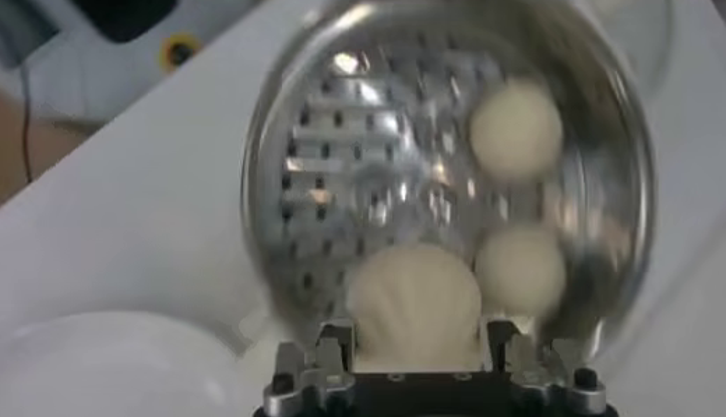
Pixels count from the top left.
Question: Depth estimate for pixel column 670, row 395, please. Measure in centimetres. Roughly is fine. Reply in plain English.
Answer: Seen from the camera, pixel column 670, row 395 lies at a depth of 51 cm.

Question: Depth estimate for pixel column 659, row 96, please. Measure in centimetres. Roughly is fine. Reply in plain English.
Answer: Seen from the camera, pixel column 659, row 96 lies at a depth of 59 cm.

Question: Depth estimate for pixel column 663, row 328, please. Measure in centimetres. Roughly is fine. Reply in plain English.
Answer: Seen from the camera, pixel column 663, row 328 lies at a depth of 58 cm.

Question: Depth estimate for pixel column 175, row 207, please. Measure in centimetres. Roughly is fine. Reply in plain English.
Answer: Seen from the camera, pixel column 175, row 207 lies at a depth of 46 cm.

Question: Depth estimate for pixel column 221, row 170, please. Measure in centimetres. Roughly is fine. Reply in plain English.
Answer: Seen from the camera, pixel column 221, row 170 lies at a depth of 47 cm.

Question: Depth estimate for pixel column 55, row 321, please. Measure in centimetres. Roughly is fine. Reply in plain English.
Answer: Seen from the camera, pixel column 55, row 321 lies at a depth of 41 cm.

